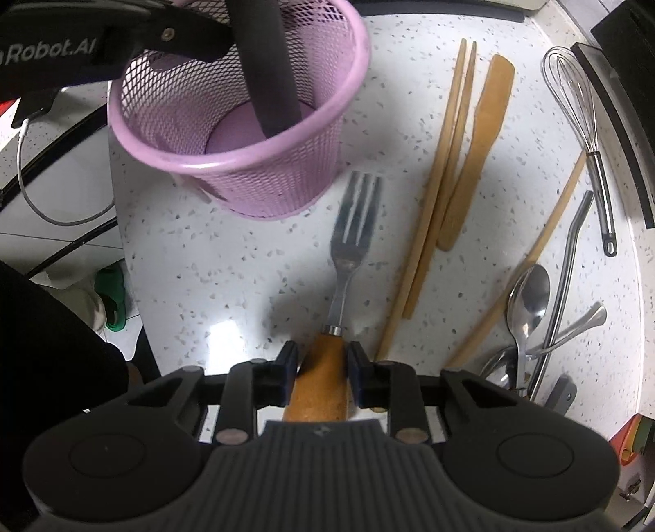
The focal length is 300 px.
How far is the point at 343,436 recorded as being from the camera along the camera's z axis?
0.176 feet

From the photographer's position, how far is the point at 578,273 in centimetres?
17.6

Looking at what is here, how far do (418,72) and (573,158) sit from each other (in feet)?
0.48

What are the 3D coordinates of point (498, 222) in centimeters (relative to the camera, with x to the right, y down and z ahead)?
(11.1, -3.5, 17.4)

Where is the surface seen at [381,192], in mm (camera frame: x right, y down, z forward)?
(32, -49, 172)

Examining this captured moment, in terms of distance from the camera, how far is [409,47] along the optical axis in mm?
172

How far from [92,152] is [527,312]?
482 mm

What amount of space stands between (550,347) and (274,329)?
0.19 metres

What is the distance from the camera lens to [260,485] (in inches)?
1.58

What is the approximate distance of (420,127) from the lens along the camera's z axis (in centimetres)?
17.2

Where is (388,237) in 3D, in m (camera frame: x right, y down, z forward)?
(0.036, -0.023, 0.172)

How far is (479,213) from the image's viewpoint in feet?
0.57

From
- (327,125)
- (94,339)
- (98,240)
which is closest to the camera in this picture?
(327,125)

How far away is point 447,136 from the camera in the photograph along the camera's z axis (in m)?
0.17

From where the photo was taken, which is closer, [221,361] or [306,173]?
[306,173]

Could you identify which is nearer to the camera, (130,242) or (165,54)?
(165,54)

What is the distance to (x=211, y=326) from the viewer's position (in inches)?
6.69

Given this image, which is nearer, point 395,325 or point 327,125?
point 327,125

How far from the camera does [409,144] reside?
0.17 m

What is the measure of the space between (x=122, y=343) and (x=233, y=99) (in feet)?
3.57

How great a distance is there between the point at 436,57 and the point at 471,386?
21.9 centimetres

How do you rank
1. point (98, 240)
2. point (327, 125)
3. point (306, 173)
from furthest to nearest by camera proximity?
point (98, 240), point (306, 173), point (327, 125)
